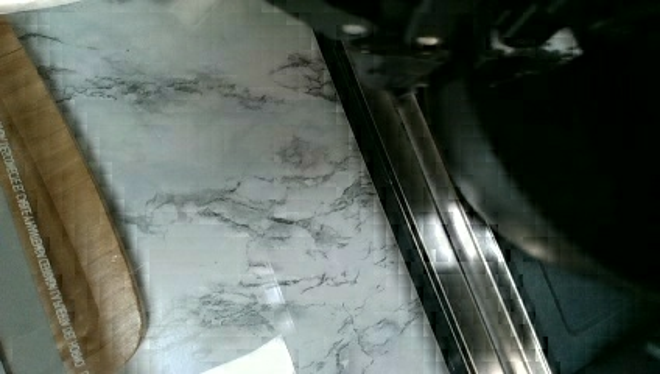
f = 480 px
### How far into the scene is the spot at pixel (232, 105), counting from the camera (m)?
0.231 meters

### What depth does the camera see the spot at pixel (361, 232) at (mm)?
240 millimeters

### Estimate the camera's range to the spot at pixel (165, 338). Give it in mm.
205 millimeters

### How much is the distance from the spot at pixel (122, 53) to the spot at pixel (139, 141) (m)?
0.041 meters

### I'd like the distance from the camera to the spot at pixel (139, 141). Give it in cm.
21.5 centimeters

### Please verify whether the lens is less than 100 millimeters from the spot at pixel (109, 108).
no

